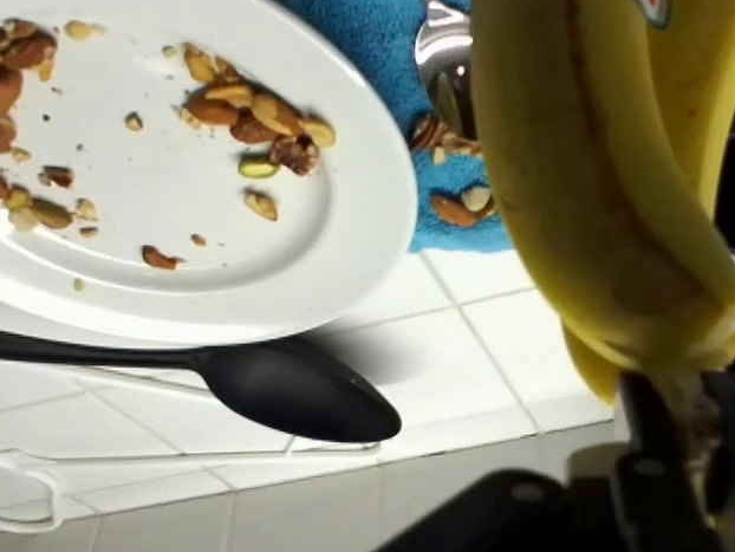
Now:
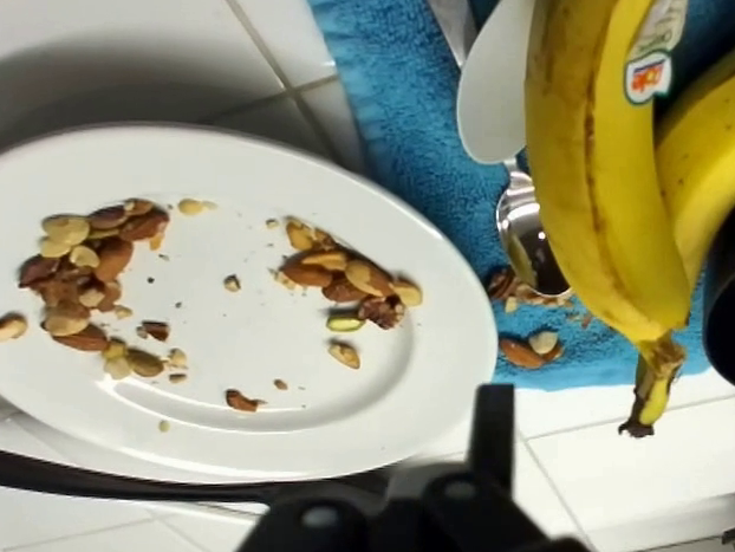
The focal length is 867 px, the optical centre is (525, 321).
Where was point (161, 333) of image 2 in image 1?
[64, 180]
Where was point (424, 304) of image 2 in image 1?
[338, 145]
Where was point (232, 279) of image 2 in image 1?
[133, 117]
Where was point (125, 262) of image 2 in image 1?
[15, 96]
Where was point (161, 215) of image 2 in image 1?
[46, 39]
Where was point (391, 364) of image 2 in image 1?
[310, 216]
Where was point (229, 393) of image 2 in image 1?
[146, 249]
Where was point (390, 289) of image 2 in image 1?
[300, 127]
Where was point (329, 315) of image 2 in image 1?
[240, 159]
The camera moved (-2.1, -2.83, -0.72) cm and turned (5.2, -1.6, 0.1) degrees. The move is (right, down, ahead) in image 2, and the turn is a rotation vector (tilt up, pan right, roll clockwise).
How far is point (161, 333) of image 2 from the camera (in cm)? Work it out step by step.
In image 1: (64, 180)
Lens distortion: small
With the camera's turn undone = (64, 180) rotated by (-5.2, 1.6, -0.1) degrees = (99, 262)
Parallax in y = 262 − 333 = -71 px
Pixels from centre = 262 − 321 = -59 px
Depth = (focal length × move down − pixels from centre × move ahead) / parallax = (867 × (-2.83) − (-59) × (-0.72)) / (-71) = (-2453.61 − 42.48) / (-71) = -2496.09 / (-71) = 35.2 cm
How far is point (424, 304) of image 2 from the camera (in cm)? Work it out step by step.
In image 1: (338, 145)
Lens distortion: small
With the camera's turn undone = (338, 145) rotated by (-5.2, 1.6, -0.1) degrees = (365, 227)
Parallax in y = 227 − 304 = -77 px
Pixels from centre = 227 − 321 = -94 px
Depth = (focal length × move down − pixels from centre × move ahead) / parallax = (867 × (-2.83) − (-94) × (-0.72)) / (-77) = (-2453.61 − 67.68) / (-77) = -2521.29 / (-77) = 32.7 cm
